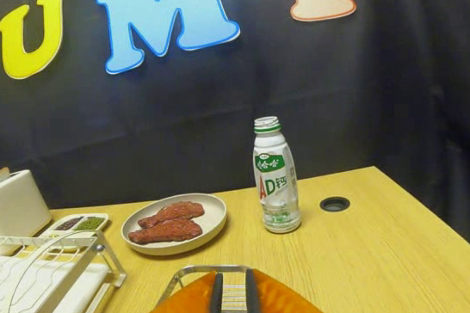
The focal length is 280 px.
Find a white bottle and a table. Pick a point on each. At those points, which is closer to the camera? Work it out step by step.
White bottle: pixel (275, 177), depth ≈ 39.8 cm
Table: pixel (418, 291), depth ≈ 23.2 cm
Depths: 23.2 < 39.8
Answer: table
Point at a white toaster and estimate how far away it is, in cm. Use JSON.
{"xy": [3, 205], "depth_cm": 45.5}
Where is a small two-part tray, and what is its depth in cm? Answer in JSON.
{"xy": [79, 221], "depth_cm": 57.9}
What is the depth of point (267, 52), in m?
0.58
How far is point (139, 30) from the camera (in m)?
0.59
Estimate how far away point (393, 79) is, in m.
0.58
